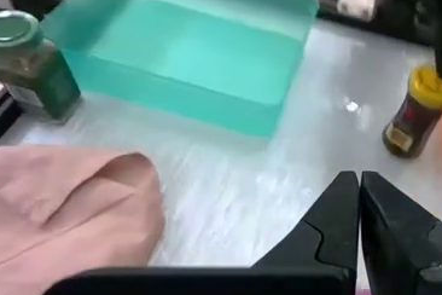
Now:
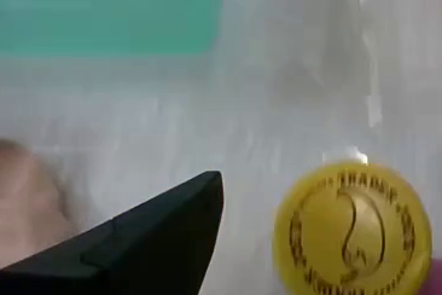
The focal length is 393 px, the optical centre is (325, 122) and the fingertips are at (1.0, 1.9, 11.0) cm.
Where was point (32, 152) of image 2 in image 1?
[154, 168]
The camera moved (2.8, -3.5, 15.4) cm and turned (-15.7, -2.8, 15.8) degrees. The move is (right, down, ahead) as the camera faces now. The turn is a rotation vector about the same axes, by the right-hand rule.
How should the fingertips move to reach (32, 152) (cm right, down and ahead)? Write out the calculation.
Match in image 1: (154, 168)
Lens distortion: small
With the camera's turn undone = (154, 168) rotated by (15.7, 2.8, -15.8) degrees = (182, 102)
Shift in x = 182 - 32 = 150 px
Pixels from centre = 182 - 325 = -143 px
Depth = (focal length * move right - pixels from centre * move ahead) / shift = (393 * 2.8 - (-143) * 15.4) / 150 = (1100.4 - (-2202.2)) / 150 = 3302.6 / 150 = 22.0 cm
Right of the camera ~ -16.7 cm
Down from the camera ~ 1.7 cm
Offset = (right, down, depth) - fingertips = (-16.7, 1.7, 22.0) - (1.0, 1.9, 11.0) = (-17.7, -0.2, 11.0) cm
Between the fingers? no
